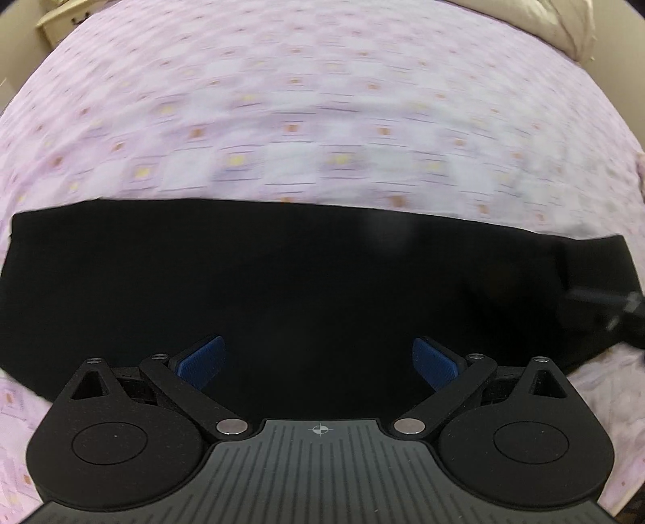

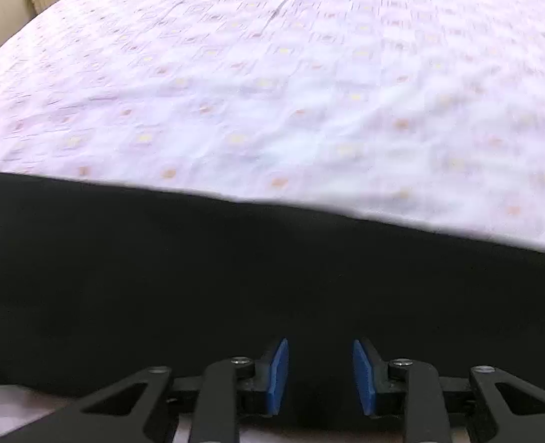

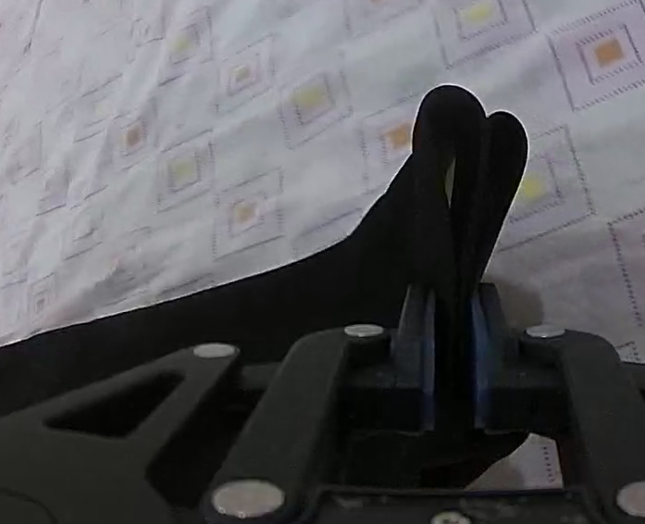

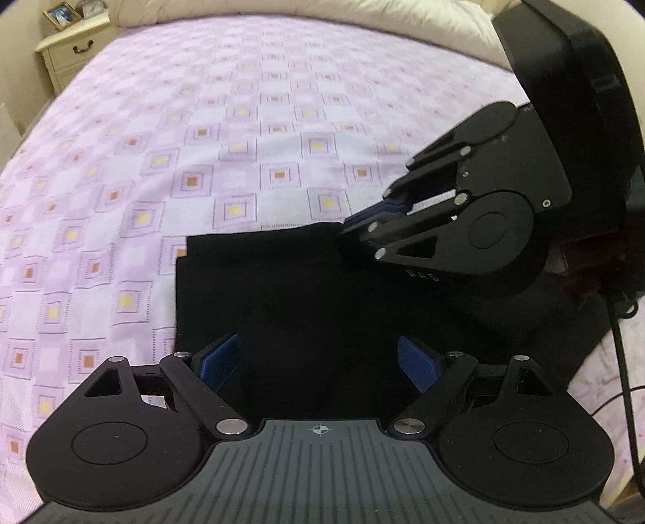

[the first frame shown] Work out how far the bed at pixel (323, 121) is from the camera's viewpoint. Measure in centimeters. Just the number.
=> 25.1
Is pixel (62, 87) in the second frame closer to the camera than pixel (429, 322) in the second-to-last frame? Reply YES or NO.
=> NO
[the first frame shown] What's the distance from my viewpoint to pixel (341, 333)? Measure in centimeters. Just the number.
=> 18.9
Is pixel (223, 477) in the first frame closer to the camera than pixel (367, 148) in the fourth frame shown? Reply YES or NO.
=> YES
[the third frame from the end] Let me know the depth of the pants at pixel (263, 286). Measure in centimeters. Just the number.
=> 16.4
